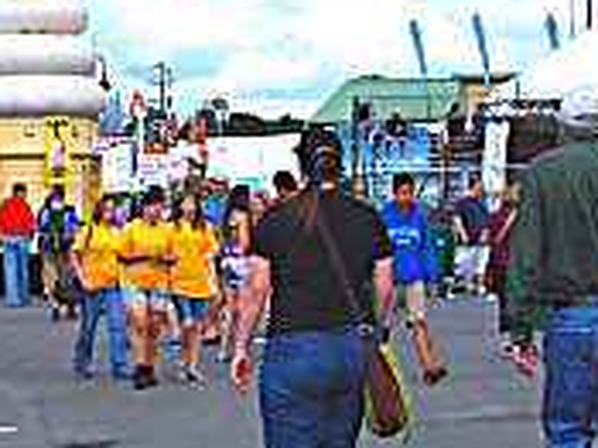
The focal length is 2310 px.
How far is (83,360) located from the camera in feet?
66.6

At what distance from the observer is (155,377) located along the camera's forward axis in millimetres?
19858

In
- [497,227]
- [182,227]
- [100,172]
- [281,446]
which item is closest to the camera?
[281,446]

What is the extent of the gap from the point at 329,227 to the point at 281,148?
65419 millimetres

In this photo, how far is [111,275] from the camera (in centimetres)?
1970

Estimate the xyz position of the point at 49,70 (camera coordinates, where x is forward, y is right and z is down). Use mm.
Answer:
(40910, -4428, -2736)

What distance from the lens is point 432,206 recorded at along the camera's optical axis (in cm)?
4155

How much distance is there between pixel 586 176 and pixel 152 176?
39.8 metres

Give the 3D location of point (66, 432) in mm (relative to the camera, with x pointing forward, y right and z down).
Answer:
(15513, -1561, 1404)

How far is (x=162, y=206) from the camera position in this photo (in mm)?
19930

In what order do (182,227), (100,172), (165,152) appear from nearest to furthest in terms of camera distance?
1. (182,227)
2. (100,172)
3. (165,152)

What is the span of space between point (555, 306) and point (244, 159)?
66.9 meters

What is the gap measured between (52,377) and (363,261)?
11.9 meters

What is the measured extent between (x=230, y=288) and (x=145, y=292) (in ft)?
11.3

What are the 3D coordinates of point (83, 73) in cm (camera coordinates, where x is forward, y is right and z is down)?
(4153, -387, -271)

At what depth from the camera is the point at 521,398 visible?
17.2m

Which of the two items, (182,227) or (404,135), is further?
(404,135)

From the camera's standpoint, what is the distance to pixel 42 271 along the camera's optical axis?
36831mm

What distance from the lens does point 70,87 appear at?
133ft

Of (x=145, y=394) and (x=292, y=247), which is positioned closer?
(x=292, y=247)

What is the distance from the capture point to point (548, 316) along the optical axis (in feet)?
29.0

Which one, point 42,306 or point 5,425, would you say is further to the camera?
point 42,306

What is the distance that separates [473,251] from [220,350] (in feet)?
39.4
